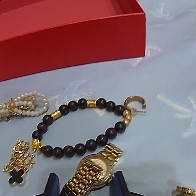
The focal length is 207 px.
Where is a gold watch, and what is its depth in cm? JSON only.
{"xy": [89, 177], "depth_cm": 12.3}
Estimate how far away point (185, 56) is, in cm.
18.7
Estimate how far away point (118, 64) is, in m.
0.195
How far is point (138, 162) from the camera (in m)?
0.132
